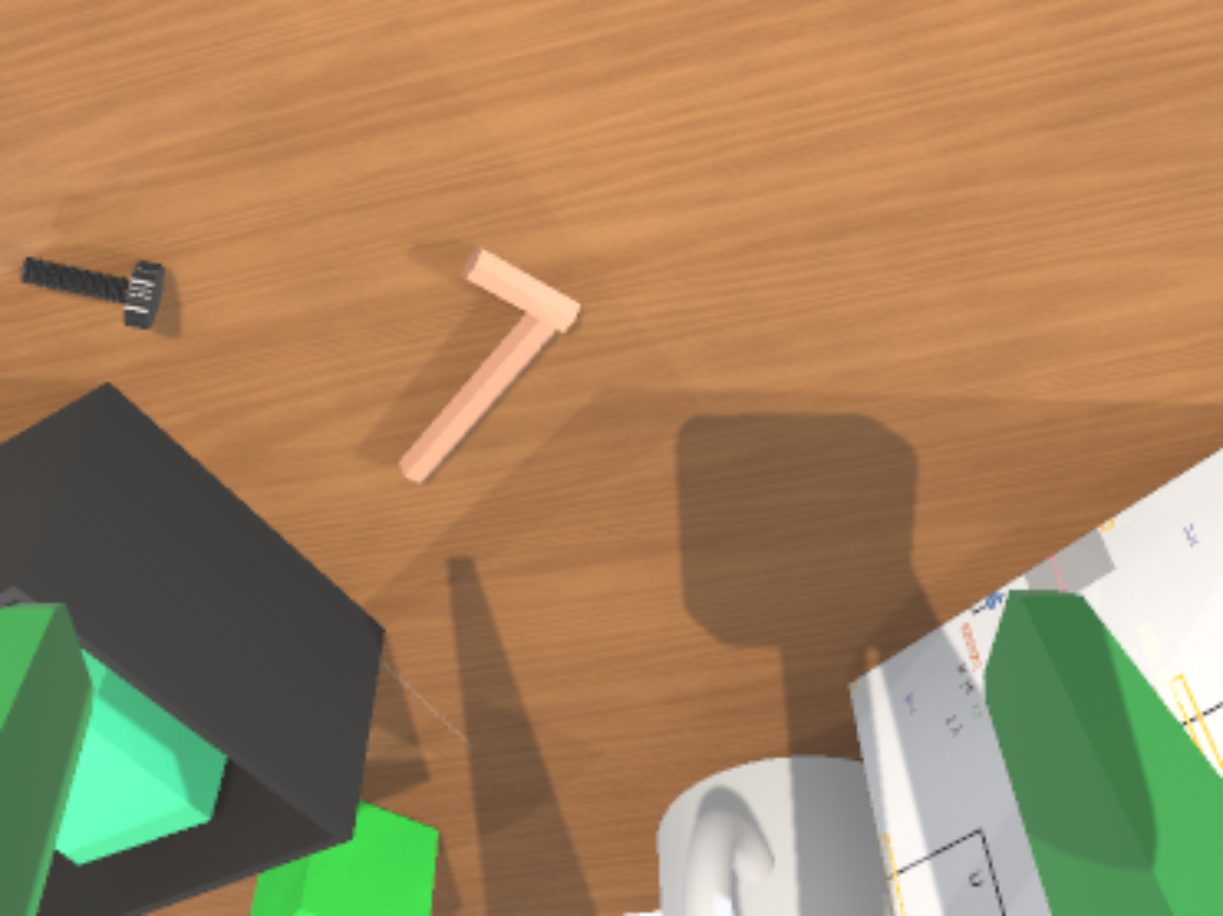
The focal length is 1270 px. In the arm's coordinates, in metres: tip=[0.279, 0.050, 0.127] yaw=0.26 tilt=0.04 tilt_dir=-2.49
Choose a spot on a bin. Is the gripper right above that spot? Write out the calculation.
Bin: at (133, 601)
Spot straight below the gripper: (558, 17)
Error right in the image ≈ -0.075 m
Error up in the image ≈ -0.094 m
Image right, in the arm's axes = (cos(yaw), sin(yaw)) = (cos(0.26), sin(0.26)) = (0.966, 0.257)
Image up, in the arm's axes = (-sin(yaw), cos(yaw)) = (-0.257, 0.966)
Move = error right × image right + error up × image up = -0.075 × (0.966, 0.257) + (-0.094) × (-0.257, 0.966) = (-0.048, -0.110) m
Target = tip + move = (0.279, 0.050) + (-0.048, -0.110) = (0.231, -0.060) m
Length of the move = √((-0.048)² + (-0.110)²) = 0.120 m
Lined up (within 0.02 m)? 0.120 ≥ 0.02, so no
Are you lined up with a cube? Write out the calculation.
Cube: at (357, 871)
Spot straight below the gripper: (558, 17)
Error right in the image ≈ -0.049 m
Error up in the image ≈ -0.218 m
Image right, in the arm's axes = (cos(yaw), sin(yaw)) = (cos(0.26), sin(0.26)) = (0.966, 0.257)
Image up, in the arm's axes = (-sin(yaw), cos(yaw)) = (-0.257, 0.966)
Move = error right × image right + error up × image up = -0.049 × (0.966, 0.257) + (-0.218) × (-0.257, 0.966) = (0.009, -0.223) m
Target = tip + move = (0.279, 0.050) + (0.009, -0.223) = (0.288, -0.173) m
Length of the move = √(0.009² + (-0.223)²) = 0.223 m
Lined up (within 0.02 m)? 0.223 ≥ 0.02, so no
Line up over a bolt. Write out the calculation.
Bolt: at (103, 285)
Spot straight below the gripper: (558, 17)
Error right in the image ≈ -0.080 m
Error up in the image ≈ -0.047 m
Image right, in the arm's axes = (cos(yaw), sin(yaw)) = (cos(0.26), sin(0.26)) = (0.966, 0.257)
Image up, in the arm's axes = (-sin(yaw), cos(yaw)) = (-0.257, 0.966)
Move = error right × image right + error up × image up = -0.080 × (0.966, 0.257) + (-0.047) × (-0.257, 0.966) = (-0.065, -0.066) m
Target = tip + move = (0.279, 0.050) + (-0.065, -0.066) = (0.214, -0.016) m
Length of the move = √((-0.065)² + (-0.066)²) = 0.093 m
Already lined up (within 0.02 m)? 0.093 ≥ 0.02, so no
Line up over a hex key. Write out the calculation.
Hex key: at (502, 364)
Spot straight below the gripper: (558, 17)
Error right in the image ≈ -0.009 m
Error up in the image ≈ -0.065 m
Image right, in the arm's axes = (cos(yaw), sin(yaw)) = (cos(0.26), sin(0.26)) = (0.966, 0.257)
Image up, in the arm's axes = (-sin(yaw), cos(yaw)) = (-0.257, 0.966)
Move = error right × image right + error up × image up = -0.009 × (0.966, 0.257) + (-0.065) × (-0.257, 0.966) = (0.008, -0.065) m
Target = tip + move = (0.279, 0.050) + (0.008, -0.065) = (0.287, -0.015) m
Length of the move = √(0.008² + (-0.065)²) = 0.065 m
Already lined up (within 0.02 m)? 0.065 ≥ 0.02, so no
